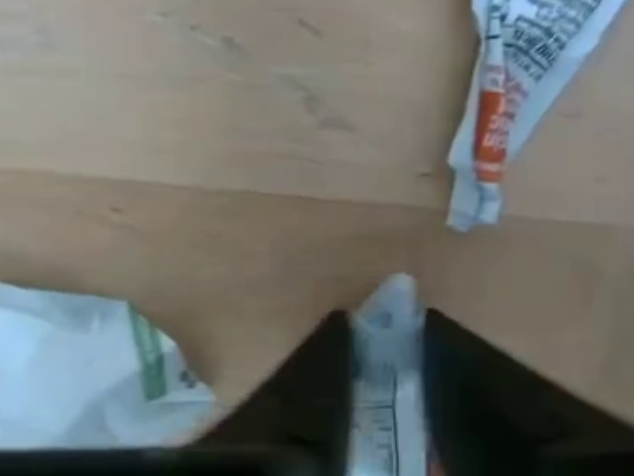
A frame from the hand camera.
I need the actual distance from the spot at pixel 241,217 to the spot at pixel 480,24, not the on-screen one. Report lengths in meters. 0.051 meters
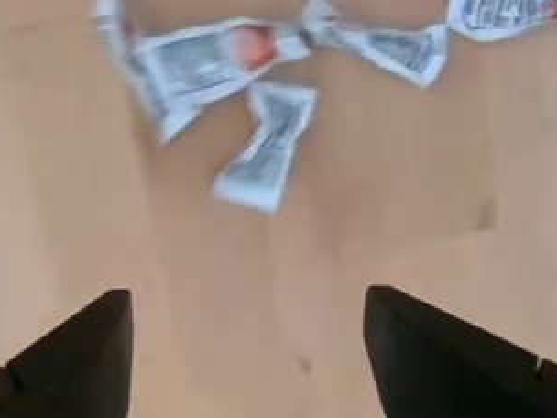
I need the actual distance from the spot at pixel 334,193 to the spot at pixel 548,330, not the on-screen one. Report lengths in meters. 0.111 meters
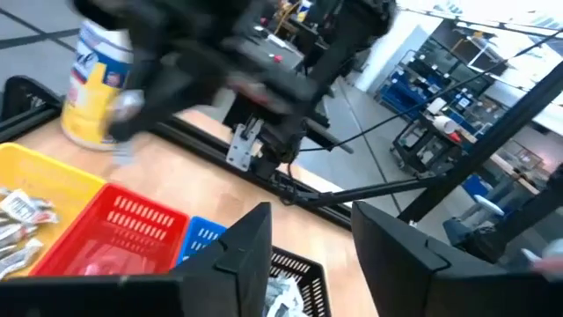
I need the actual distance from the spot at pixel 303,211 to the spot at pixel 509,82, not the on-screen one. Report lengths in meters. 5.662 meters
